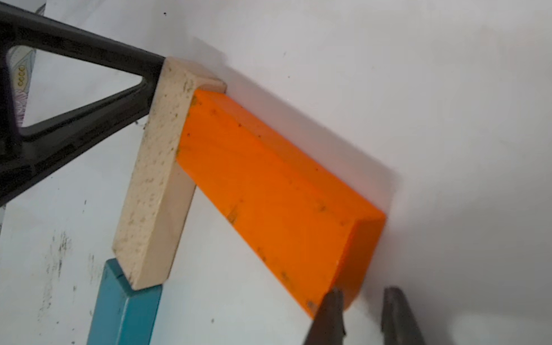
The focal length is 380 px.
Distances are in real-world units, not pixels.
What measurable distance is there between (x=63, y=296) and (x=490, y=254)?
28.1 cm

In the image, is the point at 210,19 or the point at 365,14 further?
the point at 210,19

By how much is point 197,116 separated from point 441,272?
3.78 inches

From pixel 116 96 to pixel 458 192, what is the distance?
0.463ft

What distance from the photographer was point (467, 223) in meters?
0.083

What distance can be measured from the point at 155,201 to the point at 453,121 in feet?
0.403

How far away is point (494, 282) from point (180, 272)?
0.133m

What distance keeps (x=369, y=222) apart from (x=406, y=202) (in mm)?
11

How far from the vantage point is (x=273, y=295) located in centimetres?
13.5

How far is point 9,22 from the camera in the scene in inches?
4.98

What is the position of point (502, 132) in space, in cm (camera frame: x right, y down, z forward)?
(5.0, -0.8, 7.5)

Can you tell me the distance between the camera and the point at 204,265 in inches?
6.58

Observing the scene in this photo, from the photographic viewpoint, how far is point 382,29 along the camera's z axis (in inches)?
3.86

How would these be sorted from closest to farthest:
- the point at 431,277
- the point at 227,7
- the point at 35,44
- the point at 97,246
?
the point at 431,277 → the point at 35,44 → the point at 227,7 → the point at 97,246

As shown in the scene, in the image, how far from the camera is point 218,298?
159 millimetres

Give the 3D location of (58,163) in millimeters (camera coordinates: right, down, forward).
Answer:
(-73, -5, 153)

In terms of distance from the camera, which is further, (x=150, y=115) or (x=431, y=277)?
(x=150, y=115)

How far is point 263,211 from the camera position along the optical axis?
0.115 metres

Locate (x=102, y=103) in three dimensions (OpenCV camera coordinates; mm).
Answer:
(-66, -28, 167)

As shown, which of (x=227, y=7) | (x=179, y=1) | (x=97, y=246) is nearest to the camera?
(x=227, y=7)

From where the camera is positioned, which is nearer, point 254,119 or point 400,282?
point 400,282

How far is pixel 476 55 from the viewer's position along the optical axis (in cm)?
7.8

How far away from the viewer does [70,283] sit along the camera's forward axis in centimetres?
28.4
